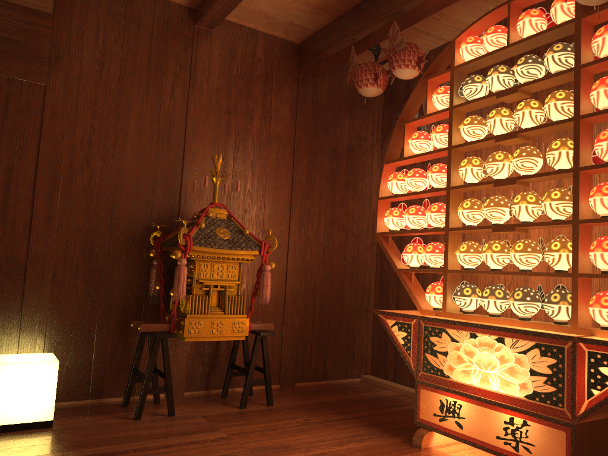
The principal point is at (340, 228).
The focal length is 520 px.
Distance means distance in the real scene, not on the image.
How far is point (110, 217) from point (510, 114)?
2335mm

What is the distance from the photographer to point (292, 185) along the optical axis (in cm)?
384

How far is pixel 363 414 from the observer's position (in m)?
3.08

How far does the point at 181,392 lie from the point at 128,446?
100cm

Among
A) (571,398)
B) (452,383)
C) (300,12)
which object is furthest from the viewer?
(300,12)

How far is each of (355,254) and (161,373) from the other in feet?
5.75

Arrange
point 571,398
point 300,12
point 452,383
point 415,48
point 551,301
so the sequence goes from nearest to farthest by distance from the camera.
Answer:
point 571,398, point 551,301, point 452,383, point 415,48, point 300,12

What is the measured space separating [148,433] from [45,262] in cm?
115

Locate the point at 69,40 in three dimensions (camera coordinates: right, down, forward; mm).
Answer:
(-1578, -1088, 3050)

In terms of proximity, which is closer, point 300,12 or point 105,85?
point 105,85

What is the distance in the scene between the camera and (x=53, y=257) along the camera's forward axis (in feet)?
9.68

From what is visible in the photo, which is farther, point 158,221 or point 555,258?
point 158,221

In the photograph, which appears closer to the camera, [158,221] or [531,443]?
[531,443]

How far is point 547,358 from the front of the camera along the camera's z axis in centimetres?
208

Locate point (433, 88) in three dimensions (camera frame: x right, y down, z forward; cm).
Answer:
(54, -81, 304)

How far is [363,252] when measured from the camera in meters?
4.19

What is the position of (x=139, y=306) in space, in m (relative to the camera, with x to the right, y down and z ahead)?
(-1.23, 0.48, 3.21)

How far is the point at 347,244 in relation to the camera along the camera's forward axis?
4103 millimetres

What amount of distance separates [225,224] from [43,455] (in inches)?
56.9

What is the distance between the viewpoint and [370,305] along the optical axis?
4.20m

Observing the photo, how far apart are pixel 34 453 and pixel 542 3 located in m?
3.52

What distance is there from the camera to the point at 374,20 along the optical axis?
3175 millimetres

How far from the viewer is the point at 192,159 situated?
11.2ft
